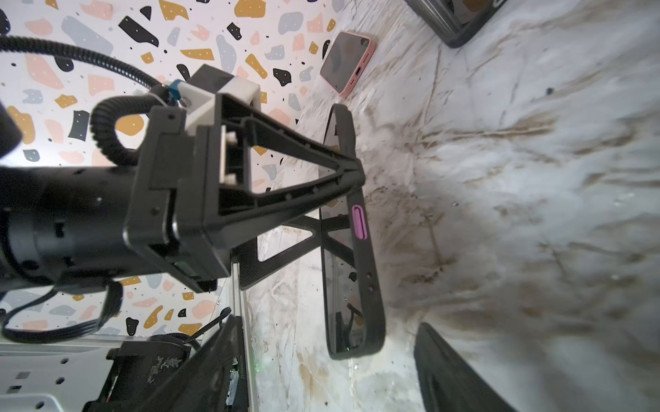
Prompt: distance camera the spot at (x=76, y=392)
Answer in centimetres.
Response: 23.2 cm

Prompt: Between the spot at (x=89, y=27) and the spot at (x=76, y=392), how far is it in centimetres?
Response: 52.0 cm

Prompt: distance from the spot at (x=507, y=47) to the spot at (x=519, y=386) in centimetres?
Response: 17.2 cm

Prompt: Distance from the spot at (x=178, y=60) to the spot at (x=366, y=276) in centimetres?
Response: 55.1 cm

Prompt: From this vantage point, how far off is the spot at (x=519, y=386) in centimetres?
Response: 9.5 cm

